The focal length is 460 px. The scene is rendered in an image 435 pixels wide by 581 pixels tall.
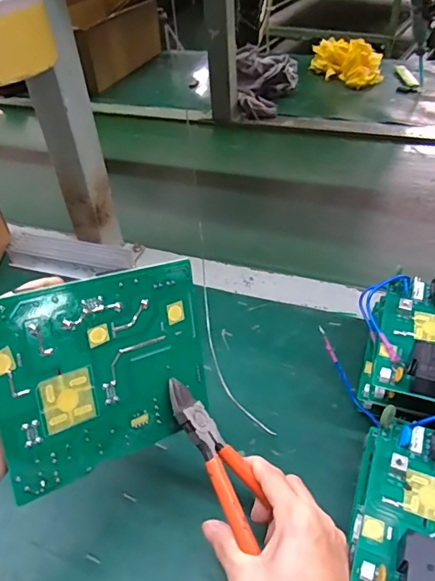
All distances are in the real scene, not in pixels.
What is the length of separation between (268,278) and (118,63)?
0.786 meters

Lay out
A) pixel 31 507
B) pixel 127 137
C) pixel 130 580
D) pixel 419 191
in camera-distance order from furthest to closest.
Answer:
pixel 127 137, pixel 419 191, pixel 31 507, pixel 130 580

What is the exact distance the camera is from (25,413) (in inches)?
9.66

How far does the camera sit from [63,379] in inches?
10.10

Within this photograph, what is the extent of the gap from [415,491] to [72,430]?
215 mm

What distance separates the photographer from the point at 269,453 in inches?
14.43

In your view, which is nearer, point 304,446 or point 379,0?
point 304,446

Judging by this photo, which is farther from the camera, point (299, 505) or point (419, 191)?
point (419, 191)

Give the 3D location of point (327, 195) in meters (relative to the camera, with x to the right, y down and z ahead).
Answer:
(0.155, -0.134, 0.642)

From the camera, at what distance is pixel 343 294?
19.42 inches

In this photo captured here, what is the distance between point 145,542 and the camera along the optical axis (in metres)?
0.329

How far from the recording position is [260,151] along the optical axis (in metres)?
0.794

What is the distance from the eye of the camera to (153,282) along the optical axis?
0.286 metres

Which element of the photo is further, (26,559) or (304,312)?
(304,312)

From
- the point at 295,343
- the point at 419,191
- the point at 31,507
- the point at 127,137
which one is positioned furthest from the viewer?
the point at 127,137

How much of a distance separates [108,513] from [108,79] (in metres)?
0.962

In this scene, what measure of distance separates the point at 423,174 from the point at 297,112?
311 mm

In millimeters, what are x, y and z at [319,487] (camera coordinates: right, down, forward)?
(77, 148, 342)

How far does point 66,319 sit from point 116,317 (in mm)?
31

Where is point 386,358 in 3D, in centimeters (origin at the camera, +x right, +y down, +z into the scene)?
(12.5, 5.0, 33.6)

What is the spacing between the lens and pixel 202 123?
2.865 ft

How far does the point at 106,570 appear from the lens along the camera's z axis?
318 millimetres

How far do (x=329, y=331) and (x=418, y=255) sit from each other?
0.568ft
